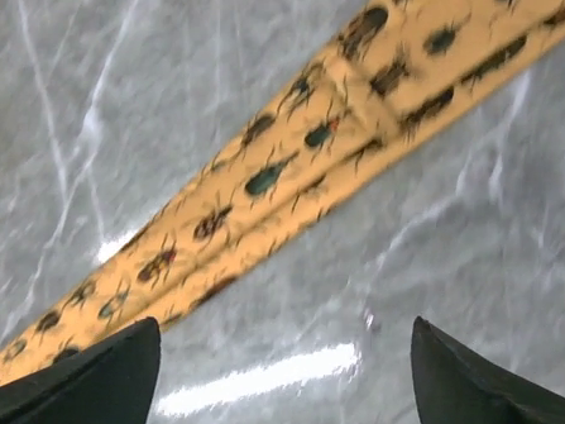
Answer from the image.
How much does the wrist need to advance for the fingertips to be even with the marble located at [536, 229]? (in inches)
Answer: About 3.3 in along the axis.
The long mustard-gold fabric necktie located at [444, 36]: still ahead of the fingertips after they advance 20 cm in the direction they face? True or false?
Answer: false
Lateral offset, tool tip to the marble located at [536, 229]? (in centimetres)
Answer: It comes to 11.6 cm right.
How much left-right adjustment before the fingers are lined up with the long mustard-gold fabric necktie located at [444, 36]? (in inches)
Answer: 2.7 in right, more or less.
